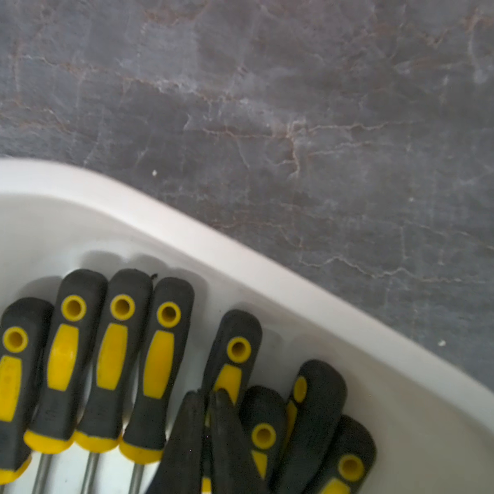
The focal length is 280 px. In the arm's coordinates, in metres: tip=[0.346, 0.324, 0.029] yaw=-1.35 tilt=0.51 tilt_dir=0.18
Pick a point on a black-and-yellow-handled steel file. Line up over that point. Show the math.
Black-and-yellow-handled steel file: pixel (4, 458)
Spot straight below the gripper: (208, 403)
Error right in the image ≈ -0.071 m
Error up in the image ≈ -0.020 m
Image right, in the arm's axes = (cos(yaw), sin(yaw)) = (cos(-1.35), sin(-1.35)) = (0.219, -0.976)
Image up, in the arm's axes = (-sin(yaw), cos(yaw)) = (0.976, 0.219)
Move = error right × image right + error up × image up = -0.071 × (0.219, -0.976) + (-0.020) × (0.976, 0.219) = (-0.035, 0.065) m
Goal = tip + move = (0.346, 0.324) + (-0.035, 0.065) = (0.311, 0.389) m
Length of the move = √((-0.035)² + 0.065²) = 0.074 m
Lined up before the move (within 0.02 m)? 0.074 ≥ 0.02, so no
